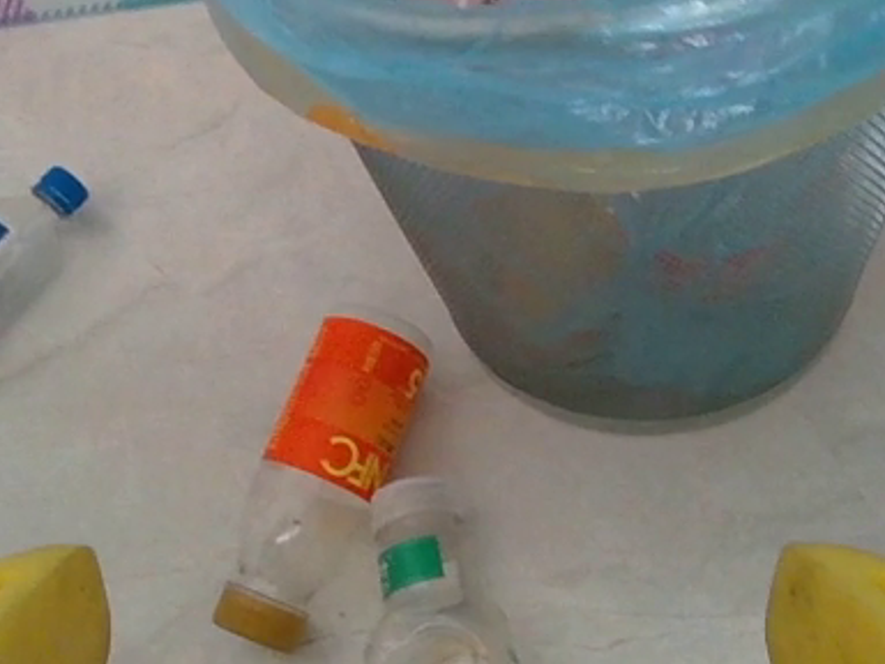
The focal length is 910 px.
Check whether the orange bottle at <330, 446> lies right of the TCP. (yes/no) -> No.
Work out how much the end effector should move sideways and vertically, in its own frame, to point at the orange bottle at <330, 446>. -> 4.4 centimetres left, 18.6 centimetres down.
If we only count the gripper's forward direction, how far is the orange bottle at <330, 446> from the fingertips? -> About 26.0 centimetres.
